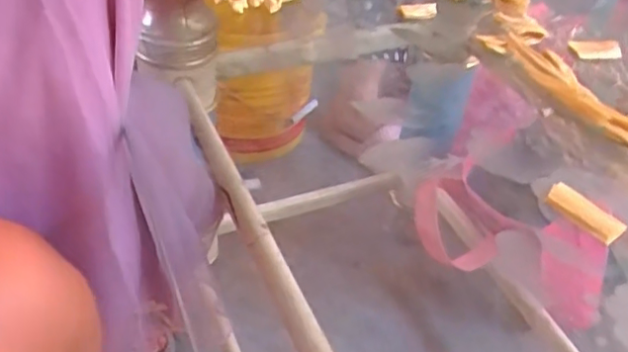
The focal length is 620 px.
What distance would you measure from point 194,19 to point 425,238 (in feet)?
1.152

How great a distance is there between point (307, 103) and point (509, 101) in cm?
33.7

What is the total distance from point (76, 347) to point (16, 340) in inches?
1.74

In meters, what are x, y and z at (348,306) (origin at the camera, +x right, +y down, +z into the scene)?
(0.047, 0.176, 0.838)

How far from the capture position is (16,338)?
30.5 centimetres

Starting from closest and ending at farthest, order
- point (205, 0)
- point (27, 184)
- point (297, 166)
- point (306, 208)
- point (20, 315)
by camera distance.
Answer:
point (20, 315)
point (27, 184)
point (205, 0)
point (306, 208)
point (297, 166)

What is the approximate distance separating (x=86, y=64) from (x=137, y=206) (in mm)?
119

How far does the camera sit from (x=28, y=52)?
313mm

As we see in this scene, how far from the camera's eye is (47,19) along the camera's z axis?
1.013ft

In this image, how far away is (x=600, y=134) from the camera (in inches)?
16.61

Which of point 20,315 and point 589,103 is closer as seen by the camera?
point 20,315

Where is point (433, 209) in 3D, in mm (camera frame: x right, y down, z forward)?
(136, 38, 705)

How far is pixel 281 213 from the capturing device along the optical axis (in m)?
0.813

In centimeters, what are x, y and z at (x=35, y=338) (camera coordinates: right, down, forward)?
(-14.1, 8.2, 31.5)

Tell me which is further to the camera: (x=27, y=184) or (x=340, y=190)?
(x=340, y=190)

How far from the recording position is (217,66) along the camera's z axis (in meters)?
0.619

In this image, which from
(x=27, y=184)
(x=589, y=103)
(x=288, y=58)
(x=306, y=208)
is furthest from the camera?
(x=306, y=208)

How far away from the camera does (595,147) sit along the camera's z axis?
42.0cm

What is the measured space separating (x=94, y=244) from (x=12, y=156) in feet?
0.241

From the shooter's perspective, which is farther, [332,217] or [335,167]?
[335,167]

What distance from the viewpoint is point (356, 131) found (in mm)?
1095

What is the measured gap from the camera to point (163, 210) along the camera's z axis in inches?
17.82

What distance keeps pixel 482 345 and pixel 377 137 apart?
420 millimetres
